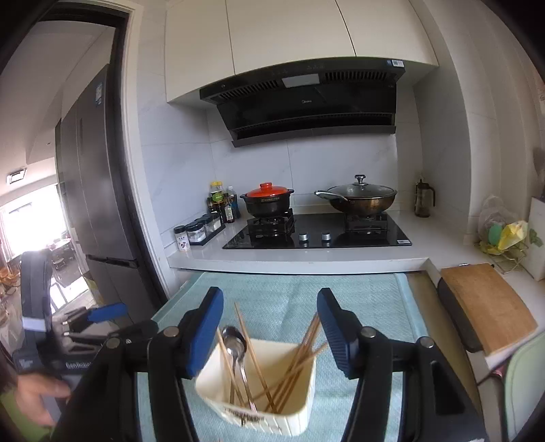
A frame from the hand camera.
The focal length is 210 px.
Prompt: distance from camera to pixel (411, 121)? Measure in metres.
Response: Roughly 0.842 metres.

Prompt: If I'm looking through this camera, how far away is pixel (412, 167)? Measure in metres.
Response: Roughly 0.938 metres.

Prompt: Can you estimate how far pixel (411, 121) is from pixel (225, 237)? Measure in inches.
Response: Roughly 47.9 inches.

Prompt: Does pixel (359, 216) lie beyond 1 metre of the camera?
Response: Nope.

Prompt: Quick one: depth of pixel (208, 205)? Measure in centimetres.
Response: Roughly 119.5 centimetres.

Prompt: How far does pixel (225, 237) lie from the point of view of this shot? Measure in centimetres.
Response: Roughly 100.7 centimetres.

